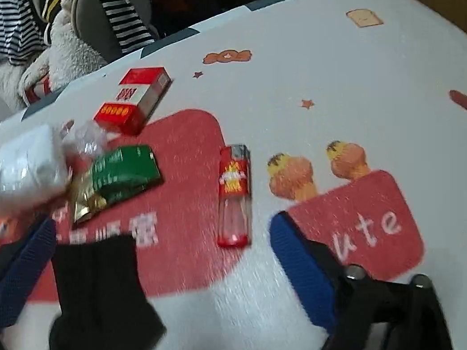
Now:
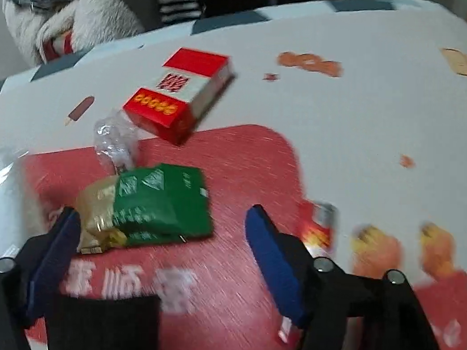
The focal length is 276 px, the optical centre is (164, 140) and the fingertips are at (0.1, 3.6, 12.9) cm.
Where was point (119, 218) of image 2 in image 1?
[97, 185]
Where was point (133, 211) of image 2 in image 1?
[106, 179]
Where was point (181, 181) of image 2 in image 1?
[135, 153]
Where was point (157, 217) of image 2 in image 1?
[122, 177]
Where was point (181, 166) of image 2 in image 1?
[135, 145]
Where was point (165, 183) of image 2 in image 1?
[124, 156]
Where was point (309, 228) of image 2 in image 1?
[229, 163]
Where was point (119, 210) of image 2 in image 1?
[96, 181]
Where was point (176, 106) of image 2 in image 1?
[128, 108]
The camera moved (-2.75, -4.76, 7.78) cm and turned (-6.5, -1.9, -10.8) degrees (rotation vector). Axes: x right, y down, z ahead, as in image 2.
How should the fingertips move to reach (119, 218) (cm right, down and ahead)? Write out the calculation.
In image 1: (97, 185)
Lens distortion: small
Corrected for the turn = (97, 185) rotated by (6.5, 1.9, 10.8) degrees = (103, 141)
Disparity in y = 141 - 218 = -77 px
Pixels from centre = 141 - 140 = 1 px
Depth = (focal length * move down - pixels from centre * move ahead) / disparity = (276 * (-4.76) - 1 * 7.78) / (-77) = (-1313.76 - 7.78) / (-77) = -1321.54 / (-77) = 17.2 cm
Right of the camera ~ -2.8 cm
Down from the camera ~ 5.0 cm
Offset = (right, down, depth) - fingertips = (-2.8, 5.0, 17.2) - (0.1, 3.6, 12.9) = (-2.9, 1.4, 4.3) cm
Is that point where the fingertips would close? no
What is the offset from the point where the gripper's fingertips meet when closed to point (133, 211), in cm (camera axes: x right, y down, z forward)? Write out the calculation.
In image 1: (106, 179)
Lens distortion: small
Corrected for the turn = (106, 179) rotated by (6.5, 1.9, 10.8) degrees = (113, 137)
Disparity in y = 137 - 211 = -74 px
Pixels from centre = 137 - 140 = -3 px
Depth = (focal length * move down - pixels from centre * move ahead) / disparity = (276 * (-4.76) - (-3) * 7.78) / (-74) = (-1313.76 - (-23.34)) / (-74) = -1290.42 / (-74) = 17.4 cm
Right of the camera = (x - centre x) * depth / focal length = (133 - 164) * 17.4 / 276 = -2.0 cm
Down from the camera = (y - centre y) * depth / focal length = (211 - 140) * 17.4 / 276 = 4.5 cm
Offset = (right, down, depth) - fingertips = (-2.0, 4.5, 17.4) - (0.1, 3.6, 12.9) = (-2.1, 0.9, 4.5) cm
Is that point where the fingertips would close? no
